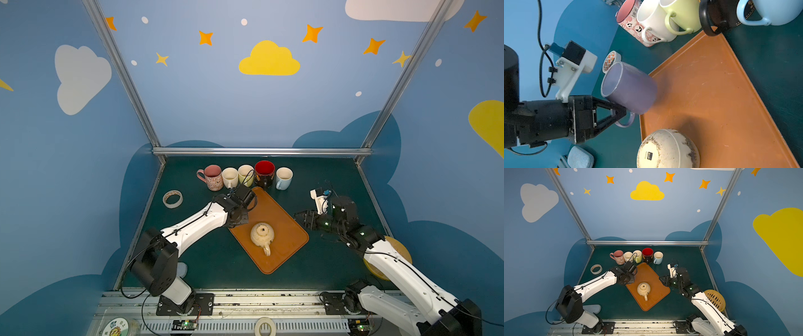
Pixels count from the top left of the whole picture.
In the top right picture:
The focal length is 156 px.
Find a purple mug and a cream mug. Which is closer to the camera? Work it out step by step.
Purple mug: at (630, 92), depth ≈ 29.7 cm
Cream mug: at (667, 159), depth ≈ 23.0 cm
Depths: 23.0 < 29.7
Closer to the camera: cream mug
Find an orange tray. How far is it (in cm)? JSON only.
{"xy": [750, 118], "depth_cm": 25.5}
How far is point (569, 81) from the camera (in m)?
0.240
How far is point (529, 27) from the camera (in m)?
0.558
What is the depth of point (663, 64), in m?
0.427
